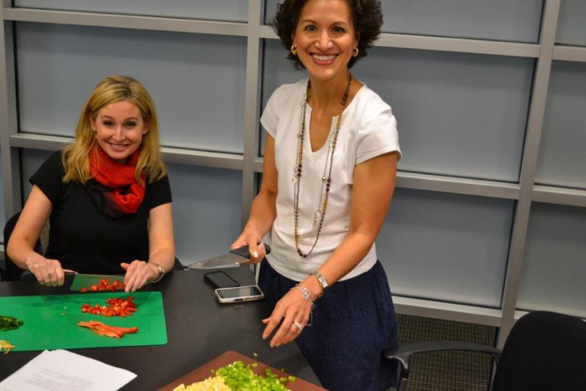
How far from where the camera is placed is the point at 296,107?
2057 mm

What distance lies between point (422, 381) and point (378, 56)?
5.16 feet

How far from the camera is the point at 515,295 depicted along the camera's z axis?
2.91m

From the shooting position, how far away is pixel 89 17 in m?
2.91

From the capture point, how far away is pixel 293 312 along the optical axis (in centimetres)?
162

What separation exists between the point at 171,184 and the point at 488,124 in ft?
5.22

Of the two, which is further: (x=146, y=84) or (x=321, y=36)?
(x=146, y=84)

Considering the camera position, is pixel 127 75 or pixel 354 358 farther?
pixel 127 75

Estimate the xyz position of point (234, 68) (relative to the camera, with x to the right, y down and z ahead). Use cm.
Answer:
(-28, -61, 302)

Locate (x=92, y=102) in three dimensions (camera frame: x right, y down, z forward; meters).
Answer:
(-0.74, -0.34, 2.30)

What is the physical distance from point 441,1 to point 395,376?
1.67 m

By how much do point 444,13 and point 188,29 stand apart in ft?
3.77

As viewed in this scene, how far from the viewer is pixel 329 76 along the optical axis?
6.03ft

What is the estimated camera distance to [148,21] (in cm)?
287

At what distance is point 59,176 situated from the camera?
7.50 ft

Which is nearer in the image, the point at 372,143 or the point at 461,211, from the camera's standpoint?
the point at 372,143

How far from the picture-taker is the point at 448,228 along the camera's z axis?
3.05 m

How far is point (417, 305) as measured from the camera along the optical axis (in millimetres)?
3053

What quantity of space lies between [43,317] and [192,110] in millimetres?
1579

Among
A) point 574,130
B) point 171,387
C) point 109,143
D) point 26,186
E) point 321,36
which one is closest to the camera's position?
point 171,387

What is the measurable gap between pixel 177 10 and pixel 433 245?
1684mm

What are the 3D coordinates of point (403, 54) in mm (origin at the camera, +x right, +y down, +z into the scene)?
(505, -641, 2854)

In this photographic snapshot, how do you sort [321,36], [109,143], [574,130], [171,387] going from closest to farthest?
[171,387], [321,36], [109,143], [574,130]
